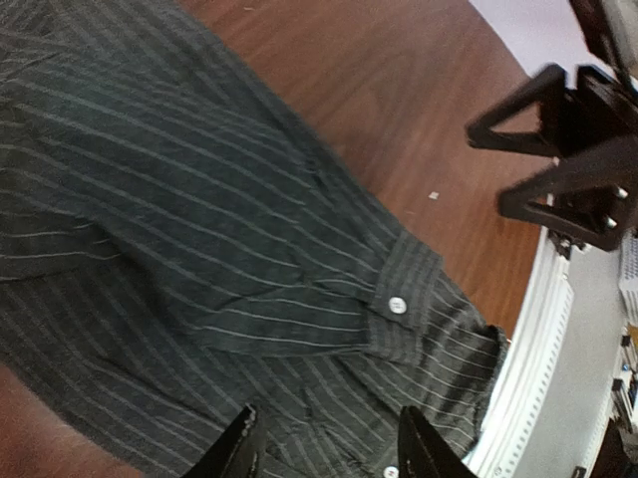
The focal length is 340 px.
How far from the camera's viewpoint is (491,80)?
36.8cm

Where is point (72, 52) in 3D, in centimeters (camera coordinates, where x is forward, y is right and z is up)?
(13.4, -15.1, 11.6)

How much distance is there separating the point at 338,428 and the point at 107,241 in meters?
0.183

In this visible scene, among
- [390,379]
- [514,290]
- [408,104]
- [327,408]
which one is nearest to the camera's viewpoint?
[327,408]

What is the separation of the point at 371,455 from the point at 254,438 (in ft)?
0.559

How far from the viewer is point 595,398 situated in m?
0.465

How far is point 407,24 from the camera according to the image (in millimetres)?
301

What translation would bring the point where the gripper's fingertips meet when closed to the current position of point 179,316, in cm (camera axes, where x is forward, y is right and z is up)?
(6.6, -7.7, 1.9)

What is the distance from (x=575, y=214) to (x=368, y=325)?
144mm

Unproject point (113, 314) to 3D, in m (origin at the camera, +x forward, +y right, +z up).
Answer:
(0.151, -0.114, -0.034)

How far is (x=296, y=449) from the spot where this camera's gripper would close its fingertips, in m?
0.128

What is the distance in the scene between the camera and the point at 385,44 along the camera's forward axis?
279 millimetres

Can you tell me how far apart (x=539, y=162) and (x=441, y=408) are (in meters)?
0.365

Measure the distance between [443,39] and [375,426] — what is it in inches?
16.02

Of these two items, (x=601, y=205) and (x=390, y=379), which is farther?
(x=390, y=379)

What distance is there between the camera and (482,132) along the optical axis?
0.185 m

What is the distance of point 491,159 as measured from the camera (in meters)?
0.336

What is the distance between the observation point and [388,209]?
0.838 feet

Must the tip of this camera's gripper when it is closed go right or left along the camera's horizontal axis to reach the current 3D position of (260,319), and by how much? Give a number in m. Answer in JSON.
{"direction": "left", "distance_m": 0.038}

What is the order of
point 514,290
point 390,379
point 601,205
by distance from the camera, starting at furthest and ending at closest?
point 514,290, point 390,379, point 601,205

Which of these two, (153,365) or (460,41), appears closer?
(153,365)

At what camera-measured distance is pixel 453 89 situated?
320 mm

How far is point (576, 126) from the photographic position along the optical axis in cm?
16.6

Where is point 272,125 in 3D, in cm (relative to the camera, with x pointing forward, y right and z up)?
(20.1, -3.5, 7.8)

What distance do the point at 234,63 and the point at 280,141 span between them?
0.214 feet

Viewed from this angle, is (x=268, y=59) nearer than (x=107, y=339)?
No

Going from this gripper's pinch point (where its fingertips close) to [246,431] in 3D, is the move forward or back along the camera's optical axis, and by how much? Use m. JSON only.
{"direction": "back", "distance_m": 0.018}
